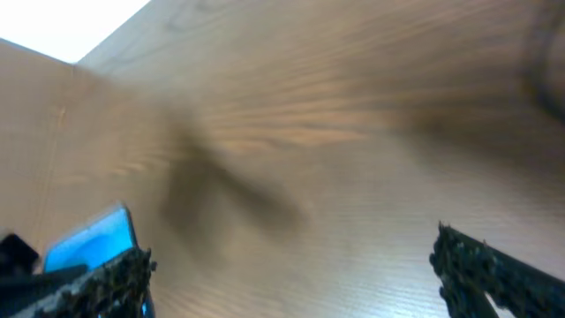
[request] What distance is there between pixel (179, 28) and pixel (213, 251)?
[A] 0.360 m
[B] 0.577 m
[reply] A
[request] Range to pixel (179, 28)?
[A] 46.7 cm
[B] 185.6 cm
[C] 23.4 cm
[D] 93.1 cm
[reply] A
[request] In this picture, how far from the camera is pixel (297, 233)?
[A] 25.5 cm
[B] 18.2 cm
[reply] A
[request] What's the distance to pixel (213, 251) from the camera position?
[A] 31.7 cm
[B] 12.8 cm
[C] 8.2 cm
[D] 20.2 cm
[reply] A
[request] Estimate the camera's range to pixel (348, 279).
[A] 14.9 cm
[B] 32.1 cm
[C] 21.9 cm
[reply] C
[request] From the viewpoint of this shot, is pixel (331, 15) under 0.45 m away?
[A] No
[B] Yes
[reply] B
